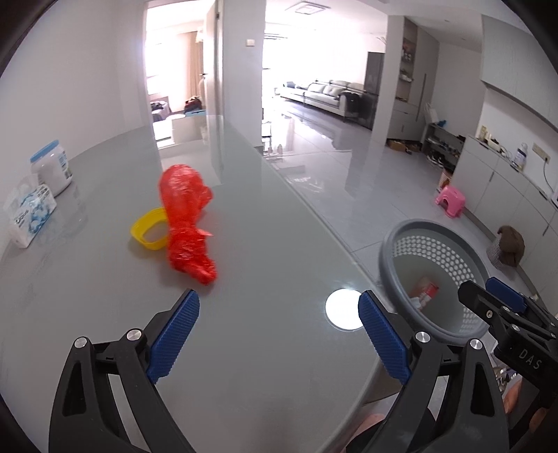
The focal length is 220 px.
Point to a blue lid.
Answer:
(45, 151)

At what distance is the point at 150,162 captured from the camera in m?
0.475

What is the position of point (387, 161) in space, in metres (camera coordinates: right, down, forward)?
(1.463, -0.970, 2.509)

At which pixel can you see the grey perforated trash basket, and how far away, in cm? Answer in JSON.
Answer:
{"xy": [391, 244], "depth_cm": 31.4}

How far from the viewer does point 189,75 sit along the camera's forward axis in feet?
13.233

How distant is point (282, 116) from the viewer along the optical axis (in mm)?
3859

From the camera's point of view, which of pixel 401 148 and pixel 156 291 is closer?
pixel 156 291

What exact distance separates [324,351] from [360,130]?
166.21 inches

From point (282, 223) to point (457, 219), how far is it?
7.462 feet

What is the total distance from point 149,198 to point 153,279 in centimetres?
20.3

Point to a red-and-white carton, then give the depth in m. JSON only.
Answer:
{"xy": [424, 291], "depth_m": 0.393}

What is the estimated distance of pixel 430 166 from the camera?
265.4 centimetres

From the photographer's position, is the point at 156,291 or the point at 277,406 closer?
the point at 277,406

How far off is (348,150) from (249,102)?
57.84 inches

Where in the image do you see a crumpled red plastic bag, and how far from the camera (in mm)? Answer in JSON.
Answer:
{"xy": [186, 223], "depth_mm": 228}

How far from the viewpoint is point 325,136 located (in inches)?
119.84

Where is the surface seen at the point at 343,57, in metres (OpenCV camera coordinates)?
(1.509, -4.136, 3.597)

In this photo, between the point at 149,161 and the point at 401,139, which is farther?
the point at 401,139

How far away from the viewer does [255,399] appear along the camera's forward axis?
0.463 feet

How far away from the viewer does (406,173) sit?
229.4cm

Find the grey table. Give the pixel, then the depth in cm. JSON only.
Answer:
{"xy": [261, 365], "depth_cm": 16.6}

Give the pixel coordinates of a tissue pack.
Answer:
[29, 214]

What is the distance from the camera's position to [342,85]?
13.450 ft
